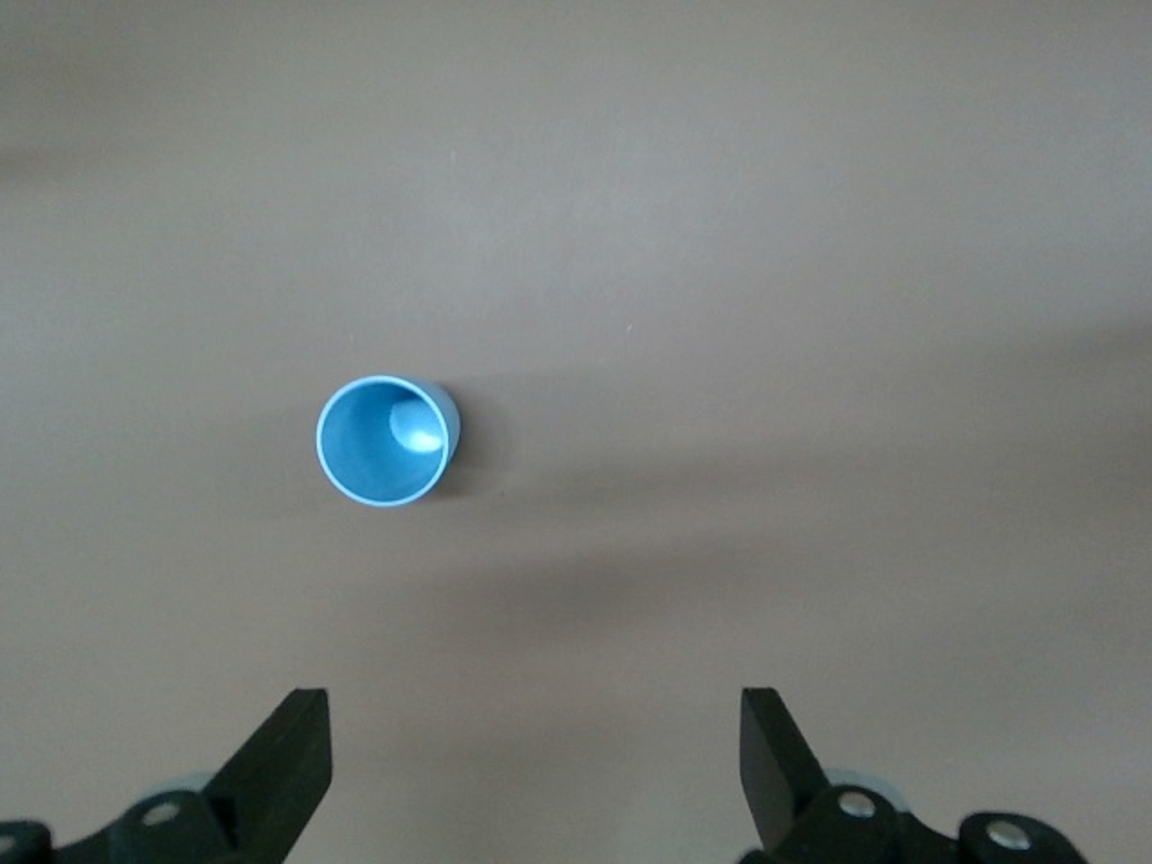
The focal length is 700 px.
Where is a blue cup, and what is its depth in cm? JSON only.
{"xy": [386, 431], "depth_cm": 49.6}
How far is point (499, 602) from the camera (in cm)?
53.5
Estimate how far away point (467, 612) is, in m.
0.536
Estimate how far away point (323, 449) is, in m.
0.428
